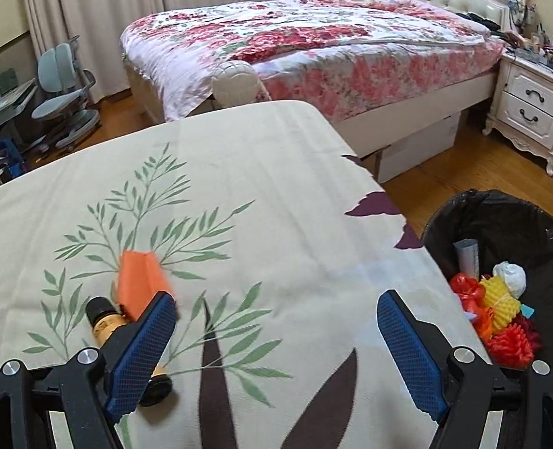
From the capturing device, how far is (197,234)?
0.208m

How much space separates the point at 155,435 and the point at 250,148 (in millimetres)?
250

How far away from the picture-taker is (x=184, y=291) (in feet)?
0.571

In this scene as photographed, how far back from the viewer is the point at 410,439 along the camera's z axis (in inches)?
4.18

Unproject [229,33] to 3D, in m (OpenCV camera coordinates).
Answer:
(-0.136, -0.543, 0.717)

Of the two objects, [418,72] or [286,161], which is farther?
[418,72]

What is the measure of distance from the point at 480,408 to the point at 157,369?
0.133m

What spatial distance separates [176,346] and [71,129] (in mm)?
2432

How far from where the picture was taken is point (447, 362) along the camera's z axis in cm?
6.9

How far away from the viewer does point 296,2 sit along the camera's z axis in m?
1.851

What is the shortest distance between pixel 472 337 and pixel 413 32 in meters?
1.081

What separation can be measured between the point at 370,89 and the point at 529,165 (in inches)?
50.42

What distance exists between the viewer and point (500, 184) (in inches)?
45.05

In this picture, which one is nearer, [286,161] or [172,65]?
[286,161]

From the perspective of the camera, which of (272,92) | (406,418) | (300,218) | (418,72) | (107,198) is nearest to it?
(406,418)

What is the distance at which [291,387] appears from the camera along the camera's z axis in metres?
0.132

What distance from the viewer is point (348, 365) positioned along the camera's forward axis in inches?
5.45

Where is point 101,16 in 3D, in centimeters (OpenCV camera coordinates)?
(-149.7, -176.2, 175.7)

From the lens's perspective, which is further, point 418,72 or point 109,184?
point 418,72

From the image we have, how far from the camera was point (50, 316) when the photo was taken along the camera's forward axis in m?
0.160

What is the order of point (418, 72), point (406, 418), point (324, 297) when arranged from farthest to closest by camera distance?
1. point (418, 72)
2. point (324, 297)
3. point (406, 418)

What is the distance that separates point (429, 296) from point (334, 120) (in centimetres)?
67.3

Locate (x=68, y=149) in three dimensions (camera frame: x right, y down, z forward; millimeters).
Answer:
(-1511, -534, 1738)
